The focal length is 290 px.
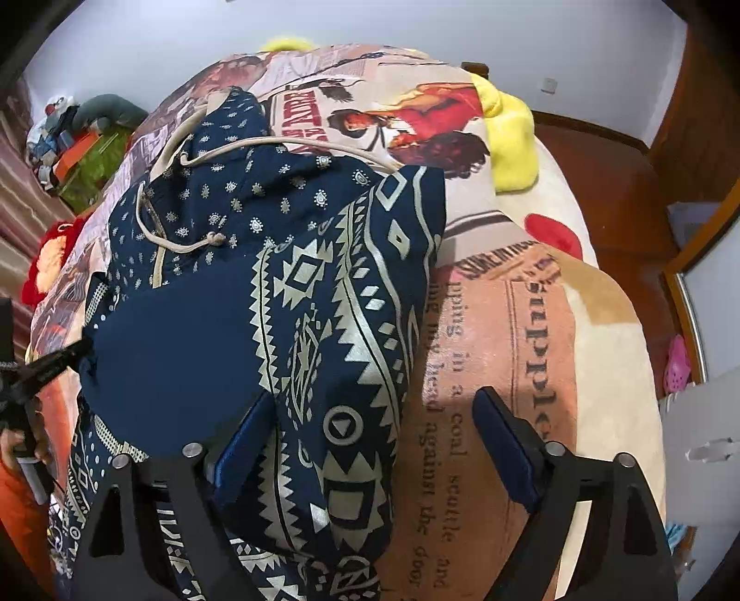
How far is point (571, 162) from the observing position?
0.971 meters

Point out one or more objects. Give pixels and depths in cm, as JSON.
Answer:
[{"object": "bed", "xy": [601, 296], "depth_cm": 13.3}]

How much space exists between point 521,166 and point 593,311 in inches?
7.64

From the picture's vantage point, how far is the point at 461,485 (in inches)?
4.02

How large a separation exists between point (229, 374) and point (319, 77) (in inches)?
15.53

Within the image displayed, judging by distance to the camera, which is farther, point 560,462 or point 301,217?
point 301,217

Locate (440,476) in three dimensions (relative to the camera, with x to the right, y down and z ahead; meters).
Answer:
(0.029, 0.071, 0.106)

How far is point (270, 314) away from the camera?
13.2 cm

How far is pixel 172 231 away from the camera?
0.203 m

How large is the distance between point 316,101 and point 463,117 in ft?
0.546

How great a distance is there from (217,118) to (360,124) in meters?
0.152

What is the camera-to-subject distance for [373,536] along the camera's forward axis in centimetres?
7.8

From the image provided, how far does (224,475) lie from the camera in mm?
63

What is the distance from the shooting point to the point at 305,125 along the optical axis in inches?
8.82

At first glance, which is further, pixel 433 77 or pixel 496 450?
pixel 433 77

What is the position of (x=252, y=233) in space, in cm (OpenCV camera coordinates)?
(-8.6, -5.6, 18.4)

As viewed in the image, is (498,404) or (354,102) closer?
(498,404)

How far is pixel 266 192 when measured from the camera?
0.178m
